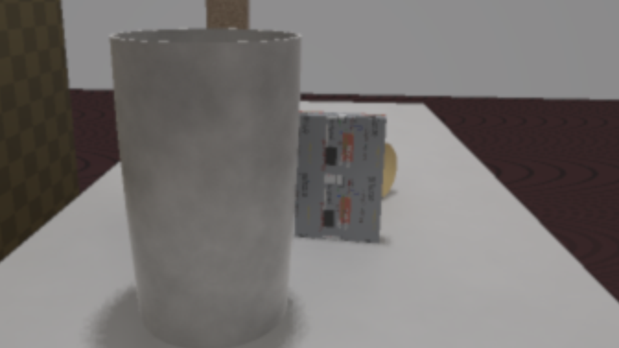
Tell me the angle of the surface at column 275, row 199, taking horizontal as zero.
approximately 88°
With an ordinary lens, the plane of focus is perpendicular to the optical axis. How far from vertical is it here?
approximately 19°
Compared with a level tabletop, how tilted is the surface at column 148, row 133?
approximately 89°
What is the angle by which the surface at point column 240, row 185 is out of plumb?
approximately 2°
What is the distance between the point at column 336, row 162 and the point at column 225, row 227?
approximately 8 in
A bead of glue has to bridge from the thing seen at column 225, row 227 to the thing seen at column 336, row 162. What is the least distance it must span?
approximately 3 in
